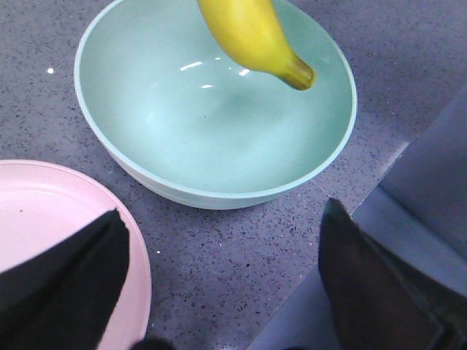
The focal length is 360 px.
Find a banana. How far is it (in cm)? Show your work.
Location: (245, 27)
Endpoints: (231, 57), (281, 27)
Apparent span = sqrt((281 - 231)^2 + (57 - 27)^2) = 58 px
Real span: about 3.2 cm
Depth = focal length * real span / apparent span = 360 * 3.2 / 58 = 19.9 cm
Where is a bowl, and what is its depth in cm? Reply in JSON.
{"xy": [211, 133], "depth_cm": 32.5}
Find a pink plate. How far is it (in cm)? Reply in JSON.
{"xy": [49, 200], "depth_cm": 27.1}
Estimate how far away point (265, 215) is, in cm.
30.6
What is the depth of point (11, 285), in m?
0.071
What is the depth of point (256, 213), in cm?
30.5
